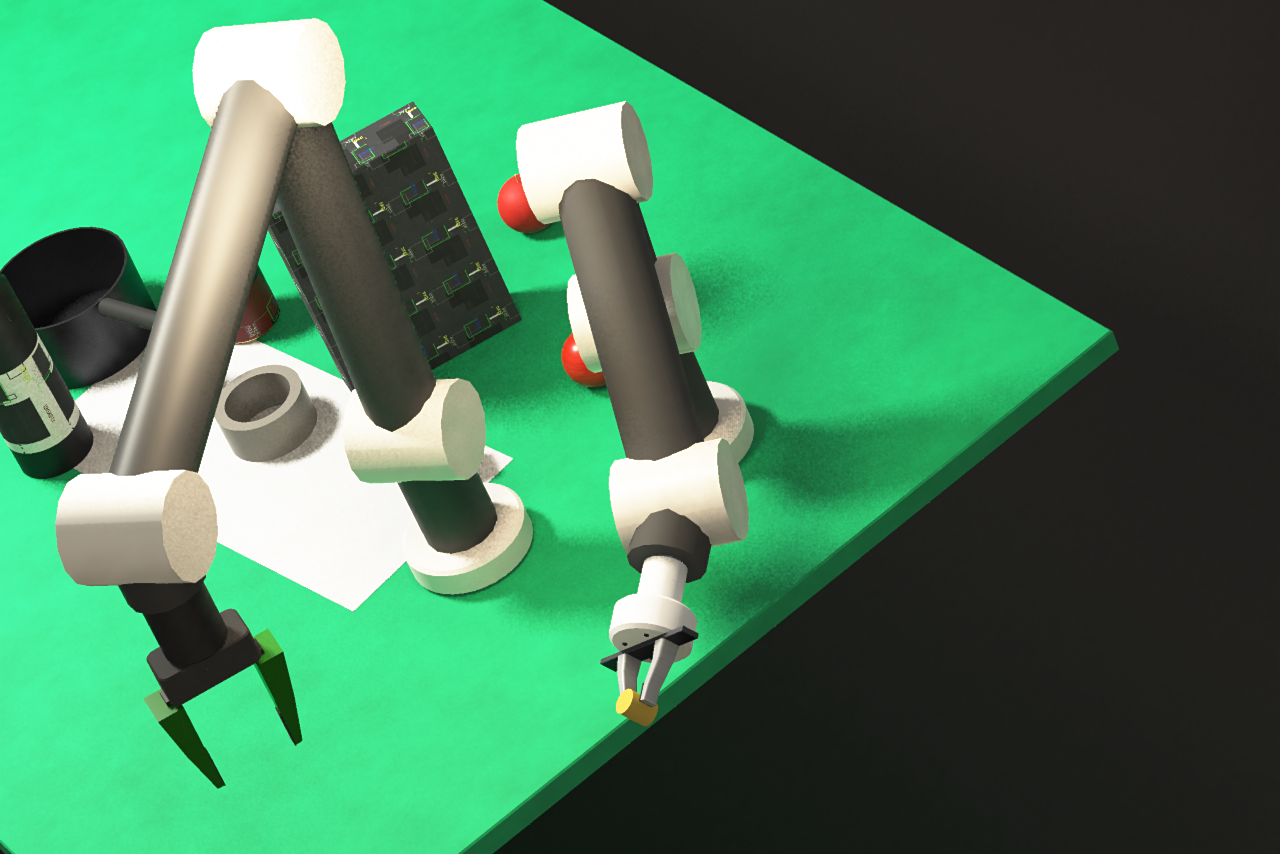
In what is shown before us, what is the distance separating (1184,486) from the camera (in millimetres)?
5607

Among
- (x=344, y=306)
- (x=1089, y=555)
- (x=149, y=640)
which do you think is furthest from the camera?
(x=1089, y=555)

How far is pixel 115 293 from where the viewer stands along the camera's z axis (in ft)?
17.147

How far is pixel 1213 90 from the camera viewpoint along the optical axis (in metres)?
6.128

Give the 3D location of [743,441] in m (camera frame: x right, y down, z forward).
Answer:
(0.106, 0.015, 4.807)

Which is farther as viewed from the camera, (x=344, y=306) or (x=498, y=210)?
(x=498, y=210)

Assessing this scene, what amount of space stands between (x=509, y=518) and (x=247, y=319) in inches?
21.21

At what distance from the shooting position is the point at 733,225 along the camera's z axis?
16.726 feet

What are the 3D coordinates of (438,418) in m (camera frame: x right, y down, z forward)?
(-0.200, -0.008, 4.674)

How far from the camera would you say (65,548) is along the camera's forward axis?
4218 millimetres

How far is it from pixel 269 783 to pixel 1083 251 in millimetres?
1692

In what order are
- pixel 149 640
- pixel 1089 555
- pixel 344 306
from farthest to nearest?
1. pixel 1089 555
2. pixel 149 640
3. pixel 344 306

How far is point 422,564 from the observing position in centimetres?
480.3

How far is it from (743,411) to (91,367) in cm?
84.1

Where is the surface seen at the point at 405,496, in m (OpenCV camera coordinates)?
(-0.238, 0.071, 4.773)

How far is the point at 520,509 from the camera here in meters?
4.817

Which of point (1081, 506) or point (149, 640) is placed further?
point (1081, 506)

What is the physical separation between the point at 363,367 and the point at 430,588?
0.285 m

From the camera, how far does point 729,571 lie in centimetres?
469.8

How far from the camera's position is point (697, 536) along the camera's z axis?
448.8 cm

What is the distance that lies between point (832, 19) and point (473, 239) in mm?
1602

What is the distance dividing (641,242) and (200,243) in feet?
1.580
